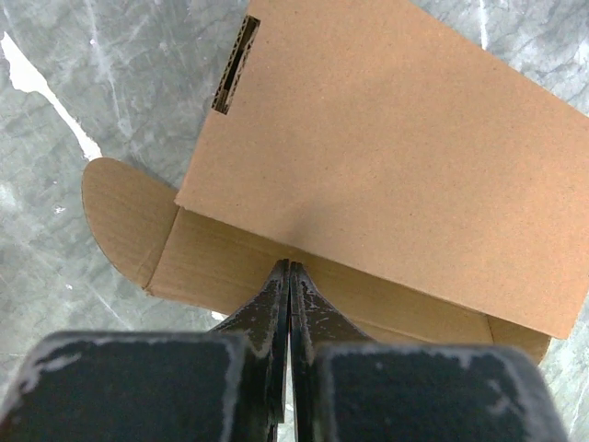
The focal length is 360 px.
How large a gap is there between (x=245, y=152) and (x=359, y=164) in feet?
0.13

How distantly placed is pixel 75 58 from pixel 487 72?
15.7cm

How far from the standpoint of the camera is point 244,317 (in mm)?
86

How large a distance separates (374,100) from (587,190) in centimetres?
10.7

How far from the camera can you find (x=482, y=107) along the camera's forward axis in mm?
132

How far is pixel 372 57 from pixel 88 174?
113 millimetres

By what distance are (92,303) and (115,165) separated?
63mm

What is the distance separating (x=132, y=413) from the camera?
3.0 centimetres

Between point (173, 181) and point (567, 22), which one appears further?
point (567, 22)

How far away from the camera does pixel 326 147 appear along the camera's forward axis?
4.67 inches

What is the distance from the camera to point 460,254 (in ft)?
0.46

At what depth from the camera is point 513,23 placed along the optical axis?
191 millimetres

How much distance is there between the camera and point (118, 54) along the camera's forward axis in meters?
0.14

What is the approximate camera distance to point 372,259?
0.13 m

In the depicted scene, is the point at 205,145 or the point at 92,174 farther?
the point at 92,174

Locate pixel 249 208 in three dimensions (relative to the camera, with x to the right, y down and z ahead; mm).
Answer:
(-14, -5, 116)

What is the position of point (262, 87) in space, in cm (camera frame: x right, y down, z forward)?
(-0.9, -4.2, 11.0)

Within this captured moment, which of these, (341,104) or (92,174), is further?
(92,174)

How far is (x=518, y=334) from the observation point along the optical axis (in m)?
0.17

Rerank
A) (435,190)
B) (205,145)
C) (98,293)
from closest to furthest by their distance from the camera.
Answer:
(205,145)
(435,190)
(98,293)

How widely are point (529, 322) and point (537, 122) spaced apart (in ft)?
0.27

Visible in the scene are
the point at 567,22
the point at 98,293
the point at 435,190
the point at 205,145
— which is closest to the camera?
the point at 205,145

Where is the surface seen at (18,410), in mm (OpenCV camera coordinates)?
(-23, 15, 30)
